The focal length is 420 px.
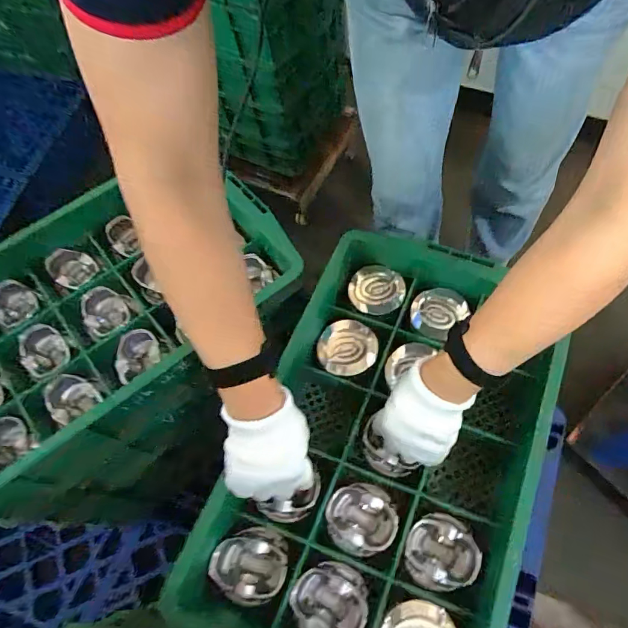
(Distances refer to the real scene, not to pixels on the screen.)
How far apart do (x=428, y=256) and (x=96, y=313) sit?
0.477 m

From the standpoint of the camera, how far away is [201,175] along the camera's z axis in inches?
12.80

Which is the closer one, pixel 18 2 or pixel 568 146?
pixel 18 2

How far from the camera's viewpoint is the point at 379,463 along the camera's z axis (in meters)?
0.507

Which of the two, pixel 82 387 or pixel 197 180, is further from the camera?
pixel 82 387

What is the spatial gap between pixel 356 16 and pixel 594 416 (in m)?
0.972

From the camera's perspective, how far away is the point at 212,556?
1.502 feet

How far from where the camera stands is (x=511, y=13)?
384 mm

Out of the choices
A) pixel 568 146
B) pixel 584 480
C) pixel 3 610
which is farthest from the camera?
pixel 584 480

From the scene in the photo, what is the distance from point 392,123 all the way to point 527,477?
48.8cm

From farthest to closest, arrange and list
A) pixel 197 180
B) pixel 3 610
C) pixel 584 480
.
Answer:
pixel 584 480 → pixel 3 610 → pixel 197 180

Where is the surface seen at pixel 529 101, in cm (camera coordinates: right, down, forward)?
(30.5, -29.5, 57.2)

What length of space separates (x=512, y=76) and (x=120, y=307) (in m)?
0.650

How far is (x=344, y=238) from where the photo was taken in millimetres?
576

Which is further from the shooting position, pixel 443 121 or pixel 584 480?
pixel 584 480

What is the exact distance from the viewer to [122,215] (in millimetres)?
691

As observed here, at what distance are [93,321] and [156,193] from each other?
37.0 centimetres

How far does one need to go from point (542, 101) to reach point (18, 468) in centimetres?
78.9

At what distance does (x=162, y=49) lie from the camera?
0.277 m

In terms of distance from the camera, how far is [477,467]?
500 millimetres

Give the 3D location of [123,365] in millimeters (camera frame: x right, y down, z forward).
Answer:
(-244, 71, 583)

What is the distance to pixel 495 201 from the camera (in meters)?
0.731

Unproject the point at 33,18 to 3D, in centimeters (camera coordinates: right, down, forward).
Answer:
(-30.9, -33.1, 54.8)
